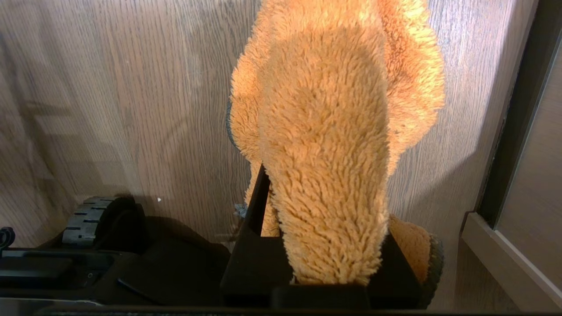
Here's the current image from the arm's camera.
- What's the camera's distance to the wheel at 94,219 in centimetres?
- Roughly 44.3 cm
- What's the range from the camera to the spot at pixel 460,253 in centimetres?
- Roughly 56.1 cm
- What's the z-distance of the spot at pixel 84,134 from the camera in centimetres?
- Roughly 49.2 cm
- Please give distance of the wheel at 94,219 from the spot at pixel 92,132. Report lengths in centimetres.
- Roughly 15.4 cm
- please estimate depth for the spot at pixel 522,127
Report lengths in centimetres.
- Roughly 40.6 cm
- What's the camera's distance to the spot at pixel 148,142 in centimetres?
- Roughly 49.1 cm
